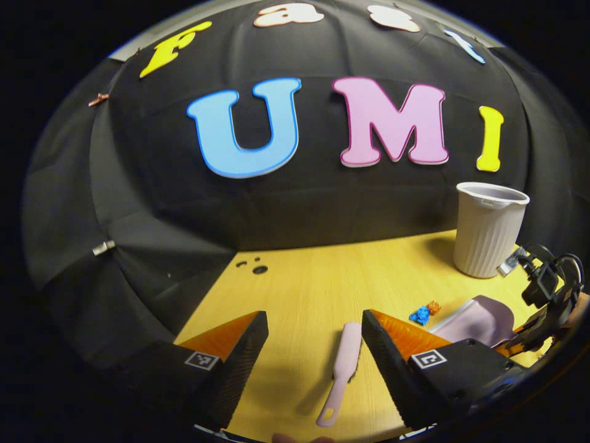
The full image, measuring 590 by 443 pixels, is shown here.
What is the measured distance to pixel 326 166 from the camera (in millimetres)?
490

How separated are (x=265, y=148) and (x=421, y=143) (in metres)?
0.43

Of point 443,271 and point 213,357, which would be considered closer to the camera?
point 213,357

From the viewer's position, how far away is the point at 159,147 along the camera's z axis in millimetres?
461

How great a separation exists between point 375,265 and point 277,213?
13.17 inches

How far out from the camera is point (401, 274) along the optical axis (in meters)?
0.45

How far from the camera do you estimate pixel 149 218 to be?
1.877 feet

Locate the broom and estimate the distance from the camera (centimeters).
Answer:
[340, 369], 20.1 centimeters

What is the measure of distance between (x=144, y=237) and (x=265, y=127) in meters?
0.57

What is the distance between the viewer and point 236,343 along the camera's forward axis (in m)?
0.09

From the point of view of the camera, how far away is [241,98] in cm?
39.4

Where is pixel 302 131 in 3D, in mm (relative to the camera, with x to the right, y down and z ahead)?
(16, -254, 445)

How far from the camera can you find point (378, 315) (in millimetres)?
119

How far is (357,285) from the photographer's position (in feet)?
1.47

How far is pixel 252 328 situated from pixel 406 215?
0.60 meters

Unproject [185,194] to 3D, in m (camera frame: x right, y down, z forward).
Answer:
(-0.341, -0.095, 0.542)

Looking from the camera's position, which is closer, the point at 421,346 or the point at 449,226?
the point at 421,346

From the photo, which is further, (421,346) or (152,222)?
(152,222)
